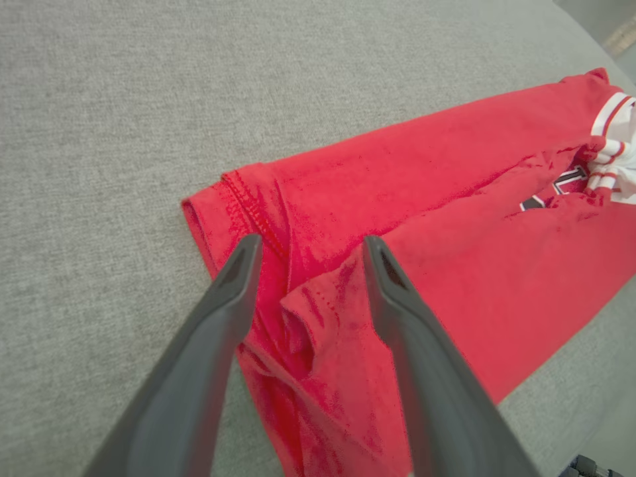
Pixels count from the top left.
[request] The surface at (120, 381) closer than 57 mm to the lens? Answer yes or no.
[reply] no
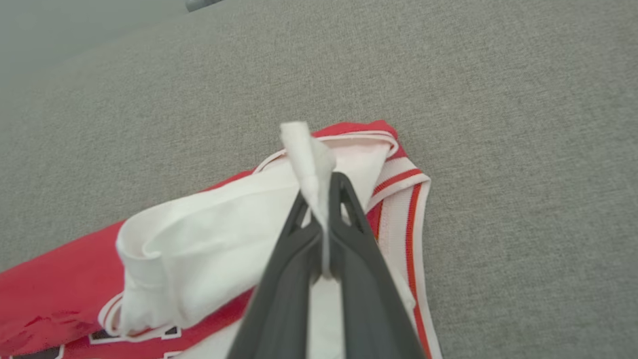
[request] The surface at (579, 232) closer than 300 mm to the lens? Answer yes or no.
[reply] yes
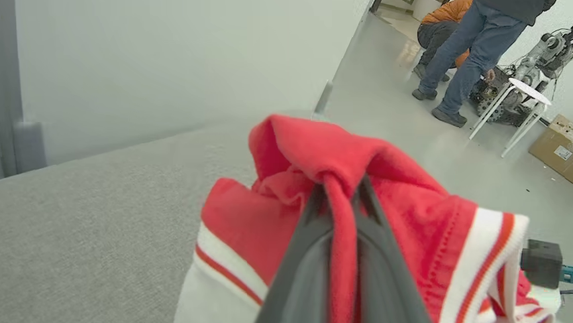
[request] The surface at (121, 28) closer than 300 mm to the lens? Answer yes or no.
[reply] no
